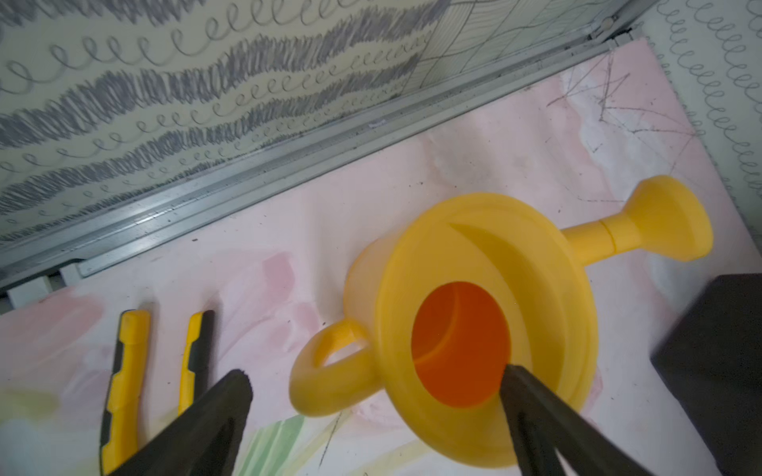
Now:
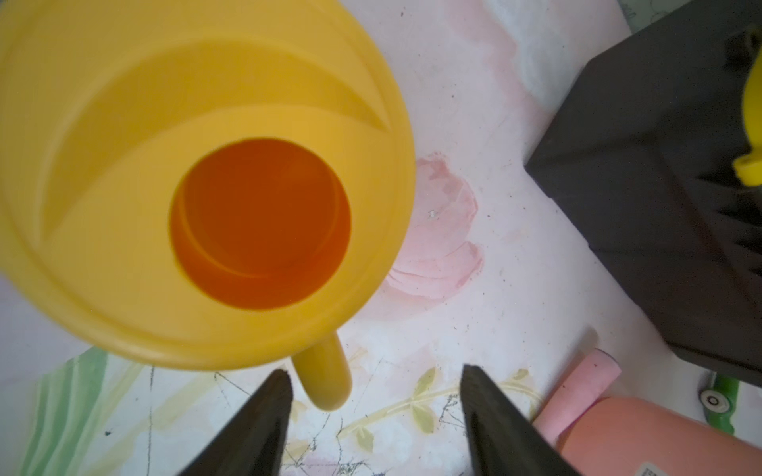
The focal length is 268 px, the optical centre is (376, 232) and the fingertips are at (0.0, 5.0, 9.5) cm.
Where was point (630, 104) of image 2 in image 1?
out of view
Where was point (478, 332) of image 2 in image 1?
out of view
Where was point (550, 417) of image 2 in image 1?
out of view
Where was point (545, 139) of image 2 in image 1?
[674, 341]
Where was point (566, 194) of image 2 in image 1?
[698, 405]
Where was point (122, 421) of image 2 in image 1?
out of view
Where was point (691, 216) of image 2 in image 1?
out of view
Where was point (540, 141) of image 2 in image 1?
[668, 339]
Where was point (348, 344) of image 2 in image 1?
out of view
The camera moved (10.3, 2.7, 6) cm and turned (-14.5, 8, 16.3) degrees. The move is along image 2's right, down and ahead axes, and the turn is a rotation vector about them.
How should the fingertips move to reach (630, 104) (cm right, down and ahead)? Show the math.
Same point in image 1: out of view, so can't triangulate
Estimated depth: about 17.8 cm
Right of the camera: about 17.0 cm
Down from the camera: about -7.9 cm
Offset = (right, down, depth) - fingertips = (17.0, -7.9, 17.8) - (0.0, 5.0, 9.5) = (17.0, -12.9, 8.3) cm
Between the fingers? no
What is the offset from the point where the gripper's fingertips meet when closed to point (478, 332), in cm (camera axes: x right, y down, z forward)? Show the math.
Same point in image 1: out of view, so can't triangulate
Estimated depth: about 23.4 cm
Right of the camera: about 9.0 cm
Down from the camera: about 8.2 cm
Offset = (right, down, depth) - fingertips = (9.0, 8.2, 23.4) - (0.0, 5.0, 9.5) = (9.0, 3.2, 13.9) cm
Between the fingers? no
